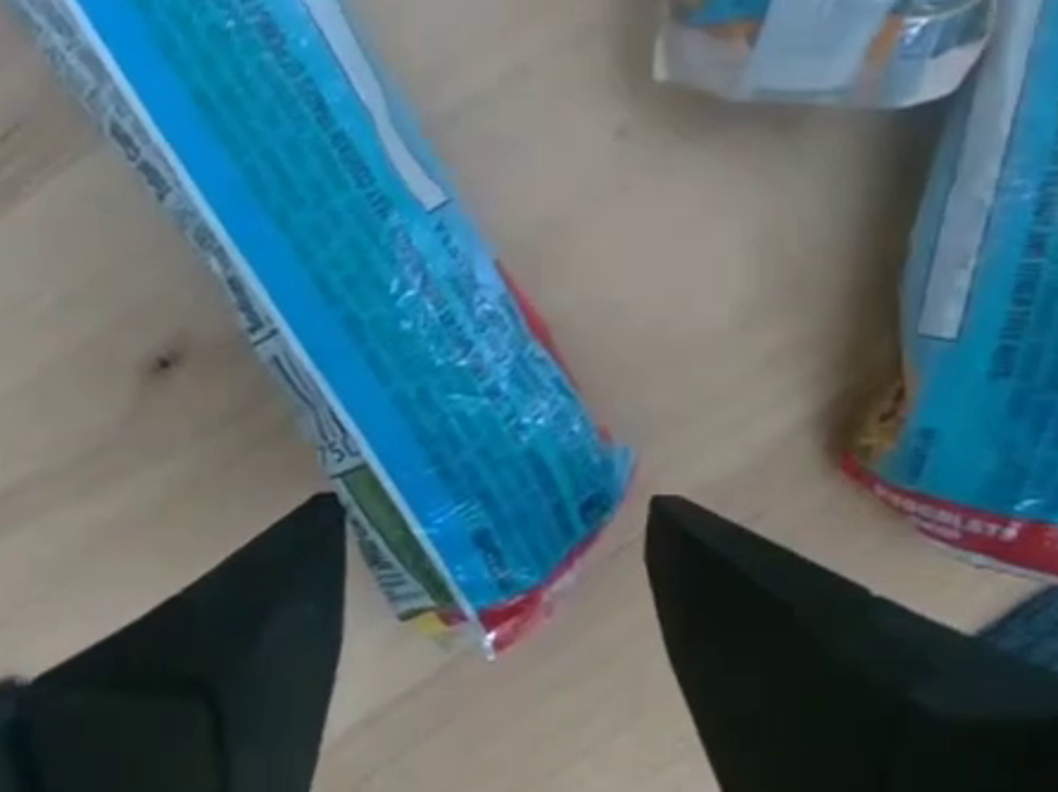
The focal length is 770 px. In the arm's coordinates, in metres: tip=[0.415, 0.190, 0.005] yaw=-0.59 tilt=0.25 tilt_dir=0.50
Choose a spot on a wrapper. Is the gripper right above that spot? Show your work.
Wrapper: pixel (231, 86)
Going straight down, the gripper lands at: (492, 547)
Error right in the picture ≈ -0.033 m
Error up in the picture ≈ 0.058 m
Picture right, in the arm's axes = (cos(yaw), sin(yaw)) = (cos(-0.59), sin(-0.59)) = (0.831, -0.556)
Picture up, in the arm's axes = (-sin(yaw), cos(yaw)) = (0.556, 0.831)
Move = error right · picture right + error up · picture up = -0.033 · (0.831, -0.556) + 0.058 · (0.556, 0.831) = (0.005, 0.067) m
Target = tip + move = (0.415, 0.190) + (0.005, 0.067) = (0.420, 0.257) m
Distance to move = √(0.005² + 0.067²) = 0.067 m
Lined up (within 0.02 m)? 0.067 ≥ 0.02, so no
